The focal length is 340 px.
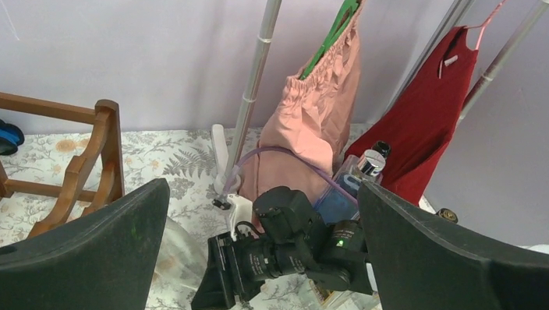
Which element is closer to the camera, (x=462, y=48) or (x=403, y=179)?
(x=403, y=179)

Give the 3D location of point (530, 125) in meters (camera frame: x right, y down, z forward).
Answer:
(0.559, -0.064, 0.730)

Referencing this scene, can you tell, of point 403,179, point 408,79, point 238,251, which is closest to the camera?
point 238,251

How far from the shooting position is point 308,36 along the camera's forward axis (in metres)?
0.785

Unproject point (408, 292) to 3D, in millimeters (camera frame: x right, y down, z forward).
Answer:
(39, 40, 100)

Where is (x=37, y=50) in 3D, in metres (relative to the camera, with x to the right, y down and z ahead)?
(-0.435, -0.192, 0.598)

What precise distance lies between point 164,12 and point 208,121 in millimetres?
308

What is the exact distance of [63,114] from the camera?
475mm

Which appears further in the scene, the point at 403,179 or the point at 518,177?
the point at 518,177

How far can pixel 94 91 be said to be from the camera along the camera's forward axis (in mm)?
697

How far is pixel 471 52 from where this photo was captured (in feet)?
1.972

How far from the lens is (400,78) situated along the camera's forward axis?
1013mm

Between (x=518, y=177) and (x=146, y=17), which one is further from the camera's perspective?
(x=518, y=177)

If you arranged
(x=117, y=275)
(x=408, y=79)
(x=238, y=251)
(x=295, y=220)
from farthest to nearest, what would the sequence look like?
1. (x=408, y=79)
2. (x=238, y=251)
3. (x=295, y=220)
4. (x=117, y=275)

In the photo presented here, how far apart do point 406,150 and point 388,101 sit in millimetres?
485

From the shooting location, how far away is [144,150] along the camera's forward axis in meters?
0.778

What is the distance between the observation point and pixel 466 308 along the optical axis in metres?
0.071

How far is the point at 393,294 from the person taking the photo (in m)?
0.112

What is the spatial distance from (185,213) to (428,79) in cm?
58.1

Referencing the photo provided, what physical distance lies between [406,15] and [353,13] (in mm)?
389

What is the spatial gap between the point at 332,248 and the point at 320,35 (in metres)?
0.551

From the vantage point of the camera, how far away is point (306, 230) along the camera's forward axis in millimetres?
424

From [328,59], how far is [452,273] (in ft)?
1.602
